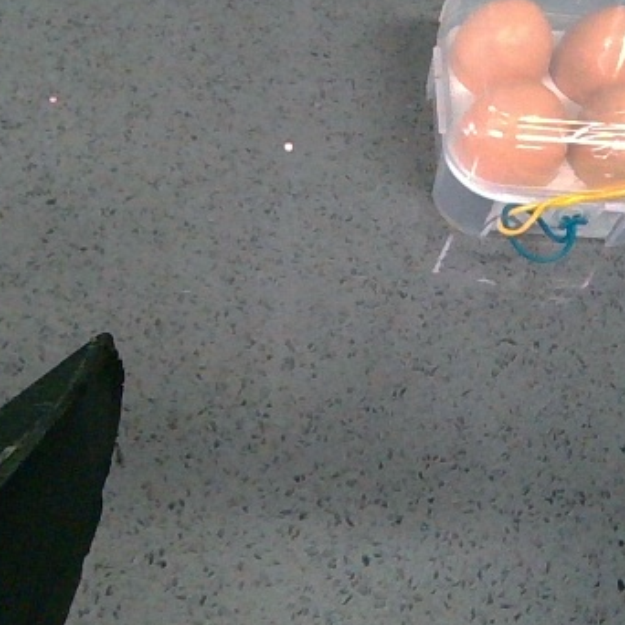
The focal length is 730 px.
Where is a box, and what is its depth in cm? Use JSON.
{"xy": [605, 81], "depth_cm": 29.2}
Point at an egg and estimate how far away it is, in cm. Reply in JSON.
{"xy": [501, 44], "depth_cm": 28.6}
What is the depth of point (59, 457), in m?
0.08
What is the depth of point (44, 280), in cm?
26.7
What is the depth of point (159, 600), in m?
0.21
